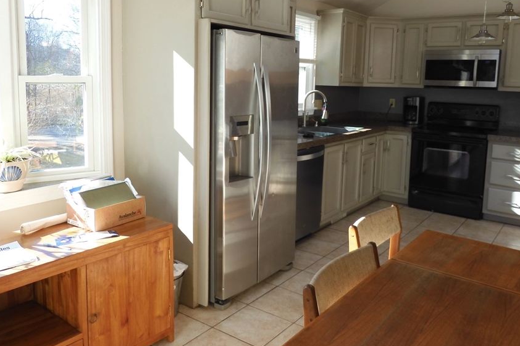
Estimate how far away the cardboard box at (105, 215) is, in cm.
240.3
